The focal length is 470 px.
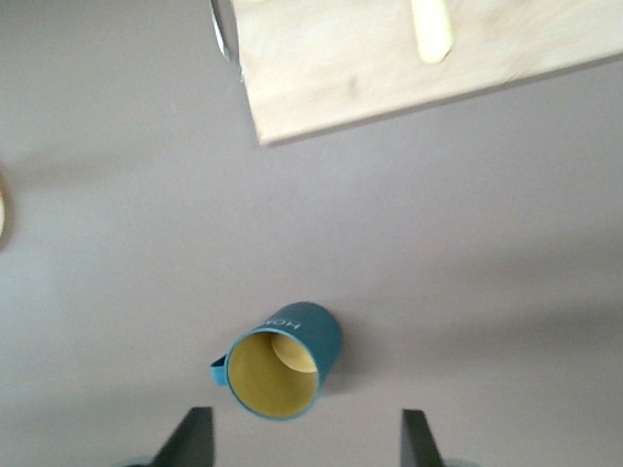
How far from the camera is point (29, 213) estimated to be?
547 millimetres

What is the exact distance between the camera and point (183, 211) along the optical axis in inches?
19.37

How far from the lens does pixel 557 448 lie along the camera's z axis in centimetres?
41.0

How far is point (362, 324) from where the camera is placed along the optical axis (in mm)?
452

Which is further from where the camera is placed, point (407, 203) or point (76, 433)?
point (76, 433)

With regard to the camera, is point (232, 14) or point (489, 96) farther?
point (232, 14)

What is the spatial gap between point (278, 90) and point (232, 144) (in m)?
0.070

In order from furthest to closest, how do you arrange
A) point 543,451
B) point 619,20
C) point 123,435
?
point 123,435, point 543,451, point 619,20

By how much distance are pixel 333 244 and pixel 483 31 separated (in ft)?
0.731

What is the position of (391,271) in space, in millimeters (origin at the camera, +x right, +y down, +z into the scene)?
(76, 36, 438)

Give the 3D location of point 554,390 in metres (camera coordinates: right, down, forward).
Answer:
(0.220, 0.143, 0.406)

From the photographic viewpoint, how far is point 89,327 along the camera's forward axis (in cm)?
54.3

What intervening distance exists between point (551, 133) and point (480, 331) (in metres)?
0.182

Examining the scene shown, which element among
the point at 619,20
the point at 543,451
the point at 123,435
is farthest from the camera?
the point at 123,435

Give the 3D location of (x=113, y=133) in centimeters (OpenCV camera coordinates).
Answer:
(-20.3, -10.2, 50.4)

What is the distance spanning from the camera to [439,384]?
437mm

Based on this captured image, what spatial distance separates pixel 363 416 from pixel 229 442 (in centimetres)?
15.6

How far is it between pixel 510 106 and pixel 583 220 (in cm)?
11.4

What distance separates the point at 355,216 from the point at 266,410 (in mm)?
189

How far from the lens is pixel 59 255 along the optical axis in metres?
0.543

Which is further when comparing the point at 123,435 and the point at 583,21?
the point at 123,435

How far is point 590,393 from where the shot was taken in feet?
1.303

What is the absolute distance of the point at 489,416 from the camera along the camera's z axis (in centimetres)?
42.6
